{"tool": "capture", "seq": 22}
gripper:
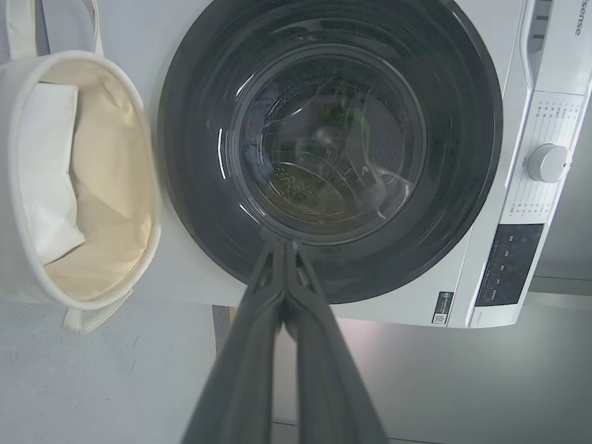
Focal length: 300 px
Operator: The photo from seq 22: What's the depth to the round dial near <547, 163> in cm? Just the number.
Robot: 43.5
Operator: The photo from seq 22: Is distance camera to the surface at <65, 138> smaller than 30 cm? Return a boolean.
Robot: false
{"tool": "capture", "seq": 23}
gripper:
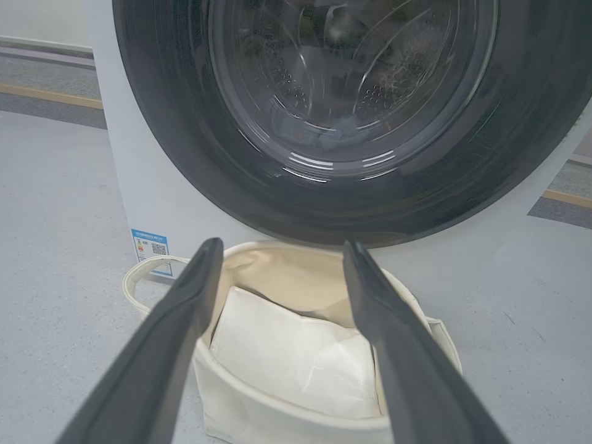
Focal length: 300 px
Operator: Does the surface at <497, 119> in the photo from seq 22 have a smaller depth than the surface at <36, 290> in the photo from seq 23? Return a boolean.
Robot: true
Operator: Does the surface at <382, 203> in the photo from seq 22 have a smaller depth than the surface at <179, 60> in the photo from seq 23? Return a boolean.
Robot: false
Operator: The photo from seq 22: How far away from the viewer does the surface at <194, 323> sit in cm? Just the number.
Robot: 126.7
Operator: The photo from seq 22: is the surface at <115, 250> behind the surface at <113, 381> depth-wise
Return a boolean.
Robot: false
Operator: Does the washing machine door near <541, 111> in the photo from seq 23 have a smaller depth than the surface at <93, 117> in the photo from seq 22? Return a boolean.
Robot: true
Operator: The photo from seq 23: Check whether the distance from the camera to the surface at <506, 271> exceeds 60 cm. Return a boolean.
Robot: true
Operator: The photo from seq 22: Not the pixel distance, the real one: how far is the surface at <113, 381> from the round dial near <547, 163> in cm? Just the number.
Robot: 102.6
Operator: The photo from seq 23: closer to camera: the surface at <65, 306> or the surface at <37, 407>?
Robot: surface at <37, 407>
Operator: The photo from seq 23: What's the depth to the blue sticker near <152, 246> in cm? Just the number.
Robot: 56.2
